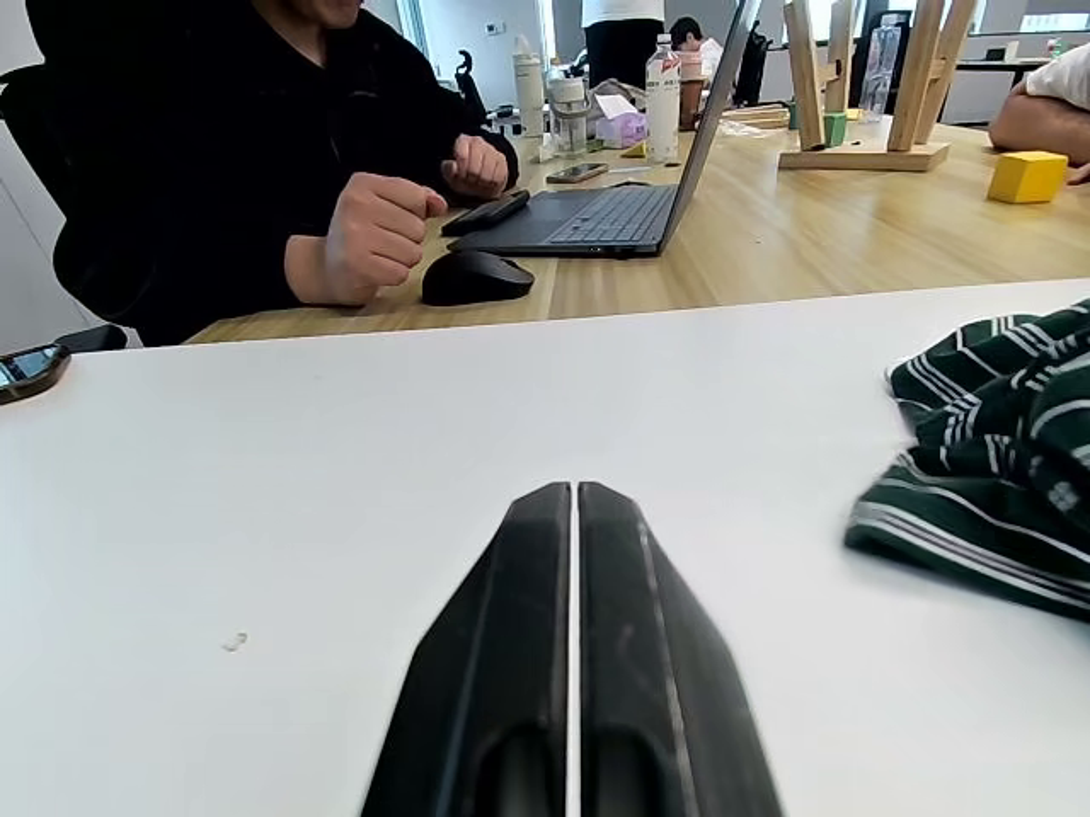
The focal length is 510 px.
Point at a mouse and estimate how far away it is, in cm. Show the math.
Pixel: (479, 278)
Edges: (423, 281), (526, 271)
Size in pixels = √((526 − 423)² + (281 − 271)²) = 103 px
Physical size ≈ 8.8 cm
Depth = focal length × physical size / size in pixels = 510 × 8.8 / 103 = 43.6 cm
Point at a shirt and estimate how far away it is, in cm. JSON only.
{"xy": [997, 462], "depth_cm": 18.0}
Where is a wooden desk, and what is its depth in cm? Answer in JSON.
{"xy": [801, 239], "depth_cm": 46.6}
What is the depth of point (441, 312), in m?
0.422
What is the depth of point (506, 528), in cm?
7.7
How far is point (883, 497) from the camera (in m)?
0.184
